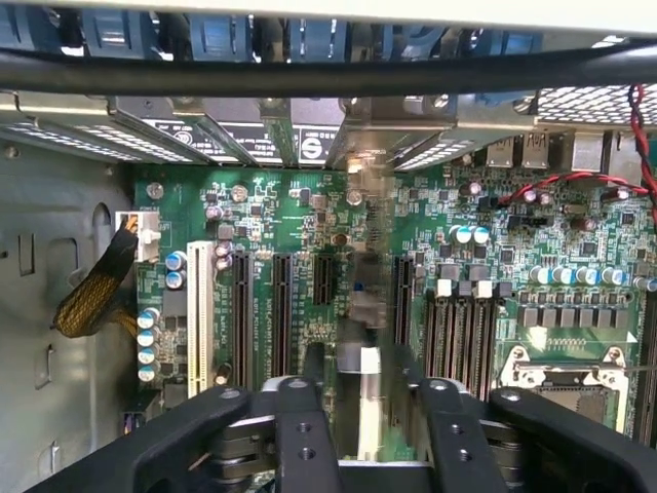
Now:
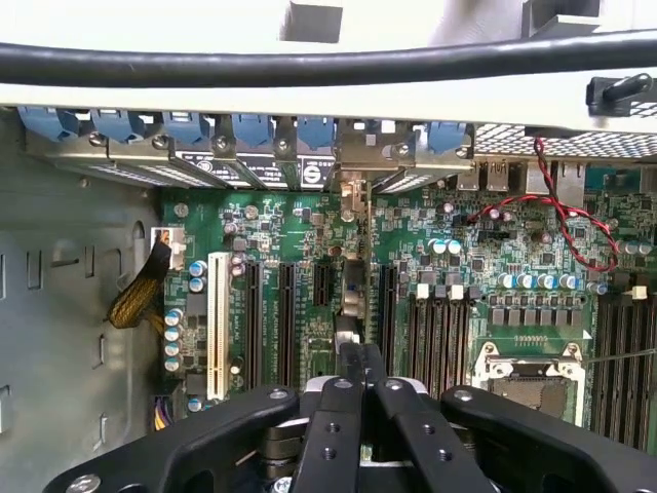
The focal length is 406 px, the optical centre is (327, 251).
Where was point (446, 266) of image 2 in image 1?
[469, 258]
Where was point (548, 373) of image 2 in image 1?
[586, 382]
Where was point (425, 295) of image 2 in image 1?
[447, 292]
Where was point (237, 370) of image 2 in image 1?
[224, 380]
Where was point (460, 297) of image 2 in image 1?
[488, 294]
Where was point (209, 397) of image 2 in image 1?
hidden
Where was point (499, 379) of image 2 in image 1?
[529, 389]
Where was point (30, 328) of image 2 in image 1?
out of view
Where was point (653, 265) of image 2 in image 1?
out of view
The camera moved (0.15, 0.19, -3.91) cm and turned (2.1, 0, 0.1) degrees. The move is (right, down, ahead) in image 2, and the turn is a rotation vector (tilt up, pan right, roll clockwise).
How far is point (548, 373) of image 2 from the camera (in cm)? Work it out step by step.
In image 1: (586, 382)
Lens distortion: small
Corrected for the turn = (586, 382) rotated by (-2.1, 0, -0.1) degrees = (590, 398)
Parallax in x = 590 - 548 = 42 px
Pixels from centre = 590 - 327 = 263 px
Depth = (focal length * move right - pixels from centre * move ahead) / parallax = (406 * 0.15 - 263 * (-3.91)) / 42 = (60.9 - (-1028.33)) / 42 = 1089.23 / 42 = 25.9 cm
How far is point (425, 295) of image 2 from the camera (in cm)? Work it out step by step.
In image 1: (447, 292)
Lens distortion: small
Corrected for the turn = (447, 292) rotated by (-2.1, 0, -0.1) degrees = (448, 307)
Parallax in x = 448 - 425 = 23 px
Pixels from centre = 448 - 327 = 121 px
Depth = (focal length * move right - pixels from centre * move ahead) / parallax = (406 * 0.15 - 121 * (-3.91)) / 23 = (60.9 - (-473.11)) / 23 = 534.01 / 23 = 23.2 cm
